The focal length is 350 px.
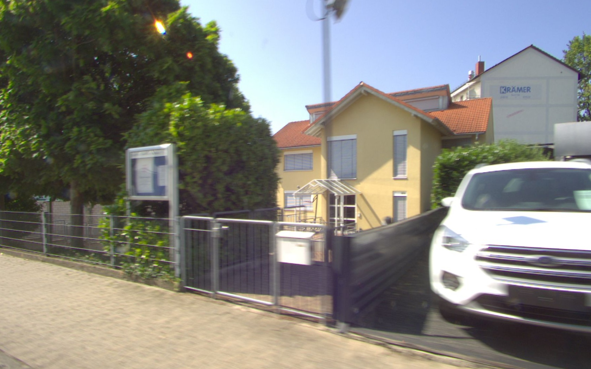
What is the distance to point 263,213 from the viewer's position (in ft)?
21.8

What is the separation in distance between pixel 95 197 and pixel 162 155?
6.78 metres

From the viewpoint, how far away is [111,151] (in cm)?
658

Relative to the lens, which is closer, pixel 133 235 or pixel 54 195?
pixel 133 235

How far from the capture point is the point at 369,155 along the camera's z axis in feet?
64.4

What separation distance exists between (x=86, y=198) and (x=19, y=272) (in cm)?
374

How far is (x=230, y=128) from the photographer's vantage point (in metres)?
5.91

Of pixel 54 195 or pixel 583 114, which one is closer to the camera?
pixel 54 195

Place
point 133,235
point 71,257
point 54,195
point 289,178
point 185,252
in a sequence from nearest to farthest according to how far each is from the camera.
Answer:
point 185,252 < point 133,235 < point 71,257 < point 54,195 < point 289,178

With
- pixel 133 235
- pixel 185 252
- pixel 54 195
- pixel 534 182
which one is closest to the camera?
pixel 534 182

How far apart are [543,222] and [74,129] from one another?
24.6 feet

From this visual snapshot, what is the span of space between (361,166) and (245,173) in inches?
567

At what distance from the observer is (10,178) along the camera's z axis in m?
9.04

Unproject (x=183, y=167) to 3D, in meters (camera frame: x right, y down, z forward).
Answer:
(-1.66, -0.24, 5.16)

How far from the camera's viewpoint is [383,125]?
19.2 meters

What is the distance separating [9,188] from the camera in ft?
29.2

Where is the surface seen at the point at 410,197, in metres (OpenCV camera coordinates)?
(6.15, 0.65, 18.35)

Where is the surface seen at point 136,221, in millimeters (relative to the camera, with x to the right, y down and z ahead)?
(-2579, 573, 5583)

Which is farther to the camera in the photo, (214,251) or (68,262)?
(68,262)

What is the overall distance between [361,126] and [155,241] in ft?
53.5

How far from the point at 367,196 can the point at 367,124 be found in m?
3.92

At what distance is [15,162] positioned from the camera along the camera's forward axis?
7.90 metres

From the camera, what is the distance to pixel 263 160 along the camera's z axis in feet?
21.8
